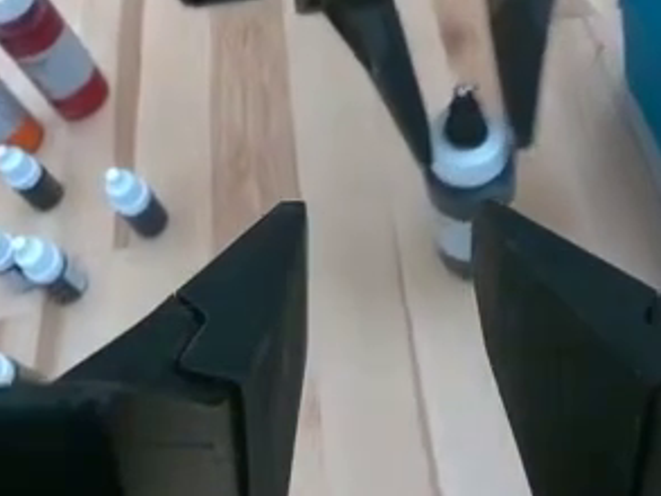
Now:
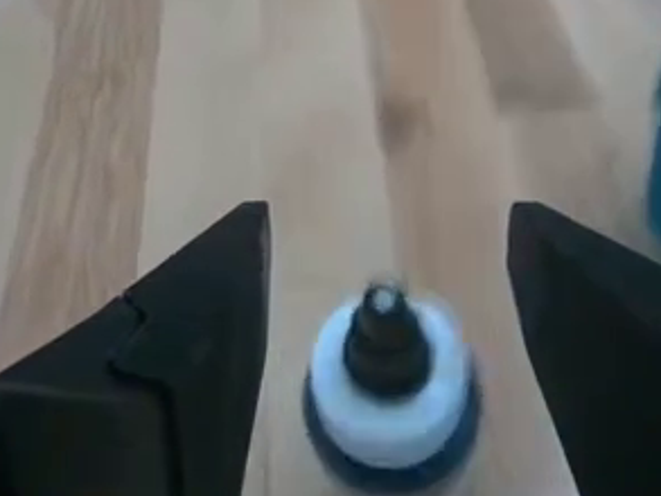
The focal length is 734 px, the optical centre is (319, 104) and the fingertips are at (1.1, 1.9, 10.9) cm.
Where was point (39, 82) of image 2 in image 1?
[203, 37]
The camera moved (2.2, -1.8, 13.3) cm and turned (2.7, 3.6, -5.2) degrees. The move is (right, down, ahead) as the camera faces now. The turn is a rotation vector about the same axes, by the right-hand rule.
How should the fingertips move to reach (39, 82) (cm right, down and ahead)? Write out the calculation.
Match in image 1: (203, 37)
Lens distortion: small
Corrected for the turn = (203, 37) rotated by (-2.7, -3.6, 5.2) degrees = (161, 59)
Parallax in x = 161 - 39 = 122 px
Pixels from centre = 161 - 319 = -158 px
Depth = (focal length · move right - pixels from centre · move ahead) / parallax = (734 · 2.2 - (-158) · 13.3) / 122 = (1614.8 - (-2101.4)) / 122 = 3716.2 / 122 = 30.5 cm
Right of the camera = (x - centre x) · depth / focal length = (39 - 319) · 30.5 / 734 = -11.6 cm
Down from the camera = (y - centre y) · depth / focal length = (82 - 104) · 30.5 / 734 = -0.9 cm
Offset = (right, down, depth) - fingertips = (-11.6, -0.9, 30.5) - (1.1, 1.9, 10.9) = (-12.7, -2.8, 19.6) cm
Would the fingertips close on that exact spot? no
